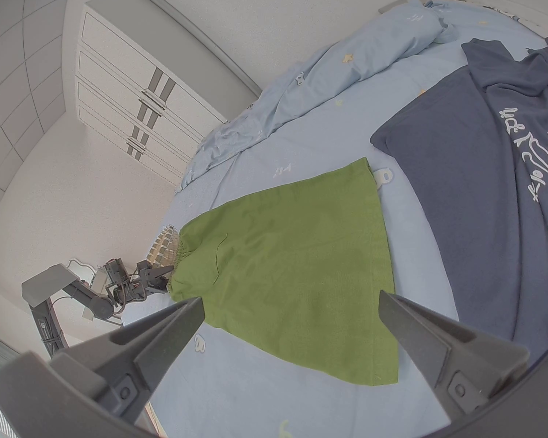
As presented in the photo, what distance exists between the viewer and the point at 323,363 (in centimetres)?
15.8

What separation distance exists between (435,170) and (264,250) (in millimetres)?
260

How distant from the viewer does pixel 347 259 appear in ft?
0.677

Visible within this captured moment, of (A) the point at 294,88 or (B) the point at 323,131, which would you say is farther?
(A) the point at 294,88

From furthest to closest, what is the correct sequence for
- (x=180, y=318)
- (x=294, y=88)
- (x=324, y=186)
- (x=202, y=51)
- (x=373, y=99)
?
(x=202, y=51), (x=294, y=88), (x=373, y=99), (x=324, y=186), (x=180, y=318)

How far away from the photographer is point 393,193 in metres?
0.211

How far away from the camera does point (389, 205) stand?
208 mm

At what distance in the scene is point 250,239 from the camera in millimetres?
328

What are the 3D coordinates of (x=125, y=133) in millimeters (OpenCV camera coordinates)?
(-1627, -893, 1631)

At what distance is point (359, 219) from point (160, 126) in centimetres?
187.4

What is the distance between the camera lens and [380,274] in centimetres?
17.3

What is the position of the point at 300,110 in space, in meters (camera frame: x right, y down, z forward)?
(0.075, -0.320, 0.504)

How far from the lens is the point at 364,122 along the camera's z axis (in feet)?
1.006

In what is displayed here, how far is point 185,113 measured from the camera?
4.208 ft

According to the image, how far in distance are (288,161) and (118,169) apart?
2.768m

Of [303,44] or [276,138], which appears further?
[303,44]

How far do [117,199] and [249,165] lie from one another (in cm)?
275.4

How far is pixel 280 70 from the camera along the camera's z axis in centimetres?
127.8

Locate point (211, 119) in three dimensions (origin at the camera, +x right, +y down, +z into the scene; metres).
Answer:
(-0.481, -0.747, 1.297)

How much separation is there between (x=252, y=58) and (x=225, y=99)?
1.418 ft

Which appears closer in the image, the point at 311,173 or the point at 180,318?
the point at 180,318

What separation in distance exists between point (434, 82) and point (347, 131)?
0.643ft

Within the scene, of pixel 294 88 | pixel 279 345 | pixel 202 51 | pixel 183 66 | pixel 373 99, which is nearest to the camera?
pixel 279 345
